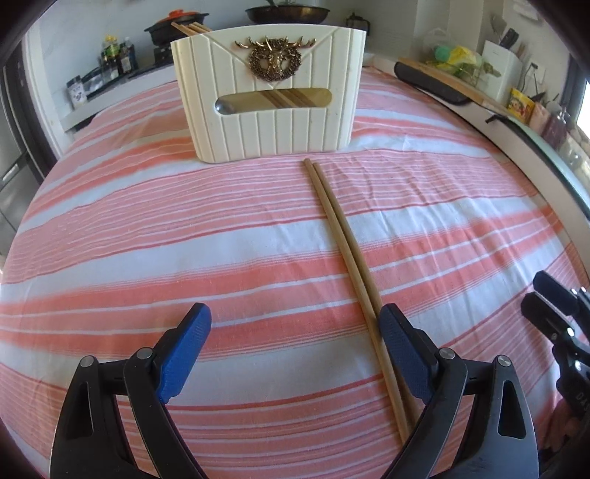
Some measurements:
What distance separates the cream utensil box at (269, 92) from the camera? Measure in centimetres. 15.2 cm
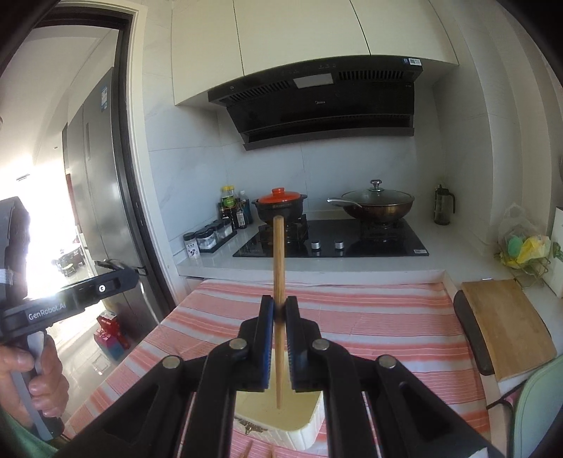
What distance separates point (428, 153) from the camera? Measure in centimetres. 84.8 cm
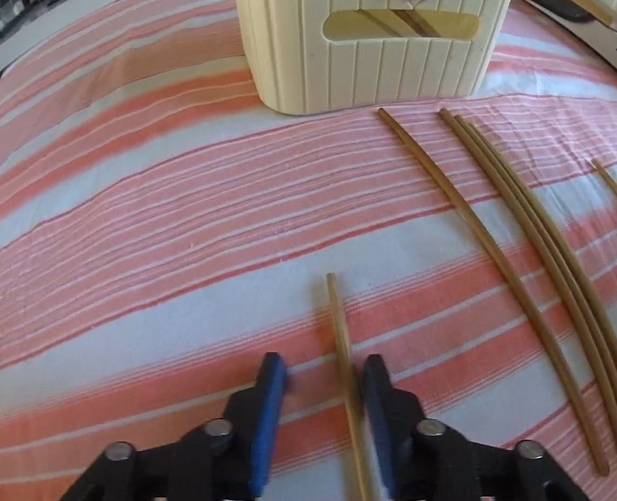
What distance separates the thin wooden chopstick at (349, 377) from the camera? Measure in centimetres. 11.7 cm
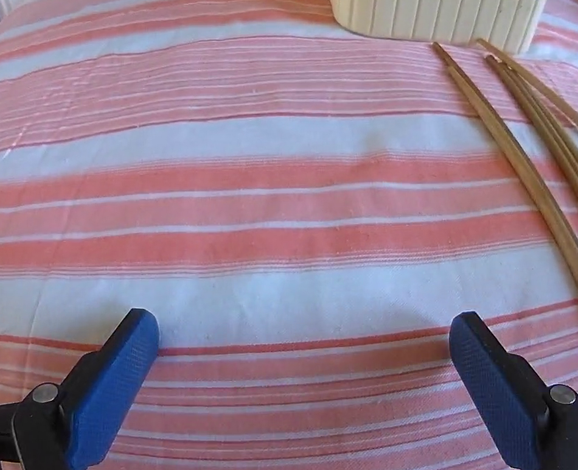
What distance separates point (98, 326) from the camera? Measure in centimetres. 11.4 cm
